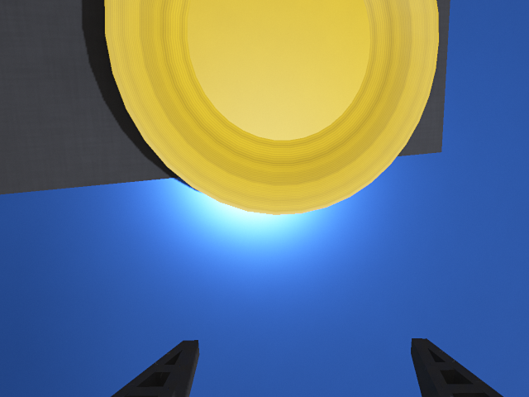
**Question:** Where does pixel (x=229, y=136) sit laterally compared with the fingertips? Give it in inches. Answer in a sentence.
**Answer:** The left-right offset of pixel (x=229, y=136) with respect to the end effector is 2.2 inches to the left.

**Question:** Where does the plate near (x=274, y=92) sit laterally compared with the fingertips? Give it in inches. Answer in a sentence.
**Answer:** The left-right offset of the plate near (x=274, y=92) with respect to the end effector is 0.9 inches to the left.

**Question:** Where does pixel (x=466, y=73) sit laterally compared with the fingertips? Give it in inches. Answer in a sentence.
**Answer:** The left-right offset of pixel (x=466, y=73) with respect to the end effector is 6.1 inches to the right.

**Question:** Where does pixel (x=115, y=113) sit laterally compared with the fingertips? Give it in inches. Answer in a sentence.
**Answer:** The left-right offset of pixel (x=115, y=113) with respect to the end effector is 5.1 inches to the left.

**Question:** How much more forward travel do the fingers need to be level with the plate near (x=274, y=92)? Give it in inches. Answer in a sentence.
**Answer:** In the pointing direction, the distance still to close between the jaws and the plate near (x=274, y=92) is 10.5 inches.

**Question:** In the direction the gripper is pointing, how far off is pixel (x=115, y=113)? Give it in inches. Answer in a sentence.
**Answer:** The approach depth from the fingertips to pixel (x=115, y=113) is about 8.6 inches.

